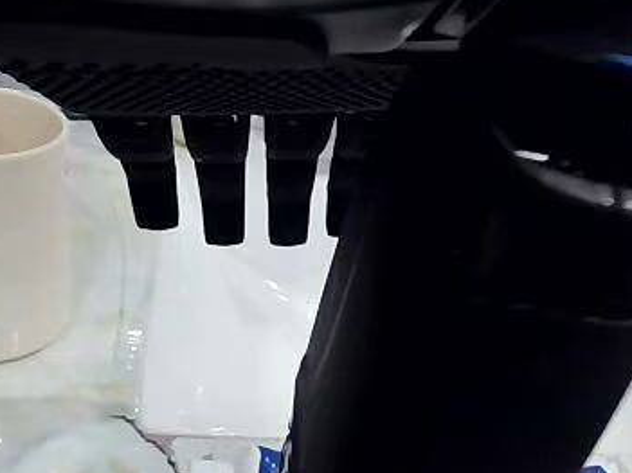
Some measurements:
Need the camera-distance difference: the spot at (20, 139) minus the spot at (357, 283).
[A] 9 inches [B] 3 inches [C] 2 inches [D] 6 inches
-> A
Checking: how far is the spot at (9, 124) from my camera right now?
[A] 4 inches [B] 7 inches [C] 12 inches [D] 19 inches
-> C
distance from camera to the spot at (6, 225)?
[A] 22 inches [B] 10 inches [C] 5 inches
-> B
